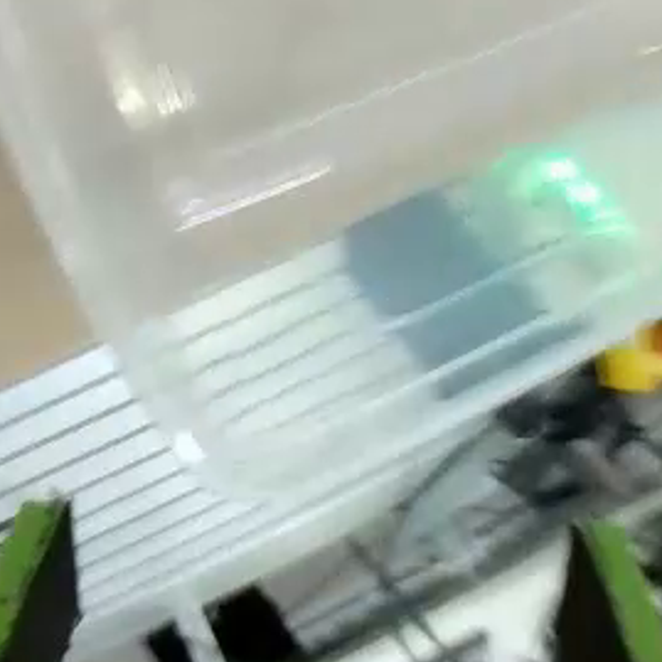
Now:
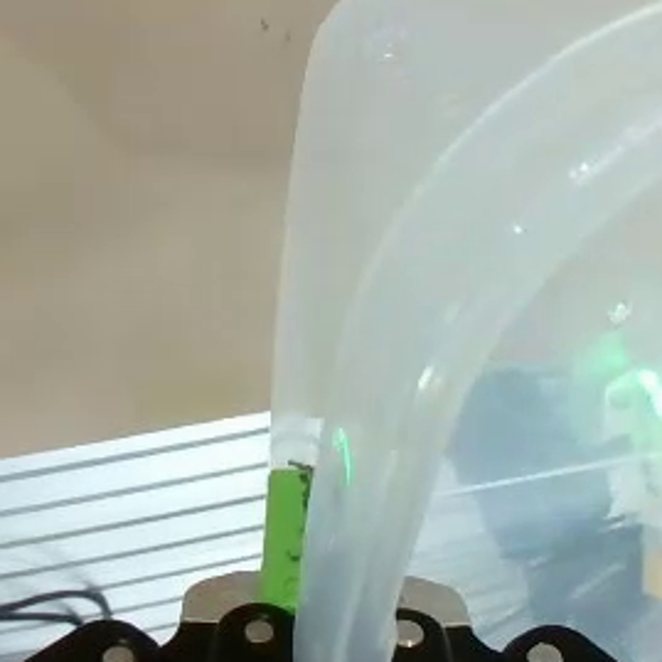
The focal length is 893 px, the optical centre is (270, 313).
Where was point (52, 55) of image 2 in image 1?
out of view
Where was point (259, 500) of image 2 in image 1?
[184, 380]
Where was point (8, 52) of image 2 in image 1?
out of view
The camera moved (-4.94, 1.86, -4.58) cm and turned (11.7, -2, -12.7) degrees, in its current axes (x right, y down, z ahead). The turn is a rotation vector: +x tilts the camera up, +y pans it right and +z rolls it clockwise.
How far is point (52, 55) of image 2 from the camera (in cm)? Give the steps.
Same point in image 1: out of view, so can't triangulate
Depth by eye ≈ 25.8 cm
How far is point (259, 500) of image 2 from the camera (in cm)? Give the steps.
Same point in image 1: (184, 380)
Lens distortion: small
Corrected for the turn = (184, 380) rotated by (-11.7, 2, 12.7) degrees = (179, 549)
Parallax in x = 179 - 259 = -80 px
Pixels from centre = 179 - 270 = -91 px
Depth = (focal length * move right - pixels from centre * move ahead) / parallax = (893 * (-4.94) - (-91) * (-4.58)) / (-80) = (-4411.42 - 416.78) / (-80) = -4828.2 / (-80) = 60.4 cm
